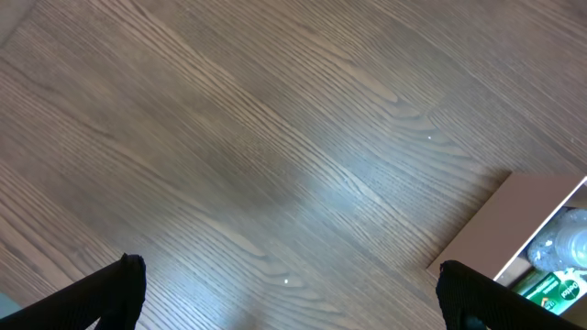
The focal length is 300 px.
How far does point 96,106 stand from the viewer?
0.404 meters

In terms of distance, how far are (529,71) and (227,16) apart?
0.430 metres

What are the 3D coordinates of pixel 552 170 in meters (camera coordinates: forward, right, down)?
(0.418, 0.366, 0.007)

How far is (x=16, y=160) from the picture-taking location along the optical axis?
40.3cm

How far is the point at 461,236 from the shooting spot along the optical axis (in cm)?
40.3

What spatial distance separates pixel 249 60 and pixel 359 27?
0.160 metres

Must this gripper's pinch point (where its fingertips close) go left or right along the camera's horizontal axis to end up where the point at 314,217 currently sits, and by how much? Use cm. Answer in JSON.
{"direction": "right", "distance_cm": 2.8}

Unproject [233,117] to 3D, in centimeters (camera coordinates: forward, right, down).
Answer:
(40.8, -8.4, -6.6)

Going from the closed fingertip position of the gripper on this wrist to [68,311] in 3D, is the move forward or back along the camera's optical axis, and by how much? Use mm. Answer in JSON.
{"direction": "back", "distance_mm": 31}

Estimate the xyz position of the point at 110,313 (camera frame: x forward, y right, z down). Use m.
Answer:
(0.081, -0.050, 0.040)

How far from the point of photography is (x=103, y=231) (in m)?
0.407

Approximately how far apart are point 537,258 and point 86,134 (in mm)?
571

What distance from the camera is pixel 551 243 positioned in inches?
12.10

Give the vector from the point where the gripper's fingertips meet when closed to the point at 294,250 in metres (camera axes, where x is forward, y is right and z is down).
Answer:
(0.317, 0.001, 0.084)

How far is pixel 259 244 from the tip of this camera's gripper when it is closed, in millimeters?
329

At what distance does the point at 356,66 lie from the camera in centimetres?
41.0

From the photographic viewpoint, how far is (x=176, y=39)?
405mm

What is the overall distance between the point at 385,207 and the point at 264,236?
172 mm

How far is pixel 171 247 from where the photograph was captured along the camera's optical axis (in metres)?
0.409

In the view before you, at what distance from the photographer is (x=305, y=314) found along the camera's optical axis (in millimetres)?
415

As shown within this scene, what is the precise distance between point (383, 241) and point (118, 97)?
1.365 ft

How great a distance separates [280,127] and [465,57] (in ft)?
0.910
